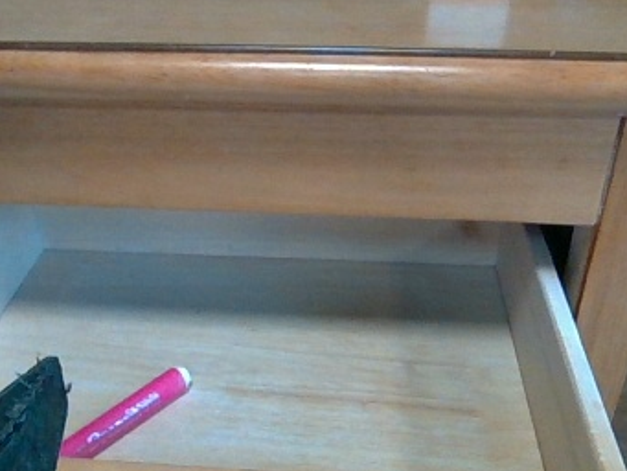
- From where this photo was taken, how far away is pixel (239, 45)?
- Looks like 33.9 centimeters.
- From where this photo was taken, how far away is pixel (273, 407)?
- Looks like 42.1 centimeters.
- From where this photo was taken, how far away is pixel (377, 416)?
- Looks like 41.4 centimeters.
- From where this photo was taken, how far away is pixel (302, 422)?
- Looks like 41.2 centimeters.
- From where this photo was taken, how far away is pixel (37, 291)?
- Looks like 50.7 centimeters.
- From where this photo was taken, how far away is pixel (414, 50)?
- Looks like 33.3 centimeters.
